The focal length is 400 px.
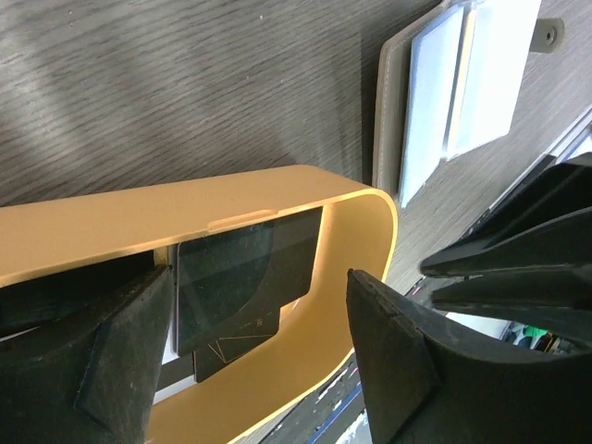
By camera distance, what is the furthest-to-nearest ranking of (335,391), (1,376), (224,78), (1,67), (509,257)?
(335,391) → (509,257) → (224,78) → (1,67) → (1,376)

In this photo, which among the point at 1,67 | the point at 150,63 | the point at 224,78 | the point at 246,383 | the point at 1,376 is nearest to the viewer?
the point at 1,376

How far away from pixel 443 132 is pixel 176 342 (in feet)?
0.653

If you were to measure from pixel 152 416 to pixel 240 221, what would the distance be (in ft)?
0.346

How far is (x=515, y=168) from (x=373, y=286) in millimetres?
399

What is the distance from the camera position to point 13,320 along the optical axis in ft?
0.345

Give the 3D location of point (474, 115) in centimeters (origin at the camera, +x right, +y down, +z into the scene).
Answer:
(11.3, -6.8, 26.3)

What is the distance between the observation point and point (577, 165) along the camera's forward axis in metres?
0.170

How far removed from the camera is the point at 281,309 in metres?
0.208

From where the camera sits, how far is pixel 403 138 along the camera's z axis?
0.715ft

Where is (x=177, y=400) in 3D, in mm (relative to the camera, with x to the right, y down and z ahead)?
(-52, 79, 171)

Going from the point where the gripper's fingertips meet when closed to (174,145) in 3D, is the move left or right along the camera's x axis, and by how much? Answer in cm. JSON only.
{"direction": "left", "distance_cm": 2.8}

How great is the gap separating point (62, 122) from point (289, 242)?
104mm

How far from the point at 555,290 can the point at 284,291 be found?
111mm

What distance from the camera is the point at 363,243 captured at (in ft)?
0.636

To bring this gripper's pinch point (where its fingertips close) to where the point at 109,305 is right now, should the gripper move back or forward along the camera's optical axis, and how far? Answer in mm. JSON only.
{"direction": "back", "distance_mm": 51}

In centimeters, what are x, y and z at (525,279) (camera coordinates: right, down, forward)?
(9.5, 2.4, 17.2)

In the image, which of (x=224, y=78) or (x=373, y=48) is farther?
(x=373, y=48)

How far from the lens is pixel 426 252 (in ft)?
1.161

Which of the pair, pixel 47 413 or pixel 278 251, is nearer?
pixel 47 413

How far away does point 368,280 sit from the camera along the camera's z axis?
0.124 metres

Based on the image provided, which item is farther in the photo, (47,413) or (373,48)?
(373,48)

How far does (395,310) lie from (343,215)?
10.0cm

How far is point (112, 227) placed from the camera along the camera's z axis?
0.317 ft

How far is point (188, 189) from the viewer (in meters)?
0.128

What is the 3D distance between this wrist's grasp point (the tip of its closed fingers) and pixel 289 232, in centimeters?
3.4

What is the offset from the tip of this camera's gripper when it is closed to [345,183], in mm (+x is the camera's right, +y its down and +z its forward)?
(33, -34, 7)
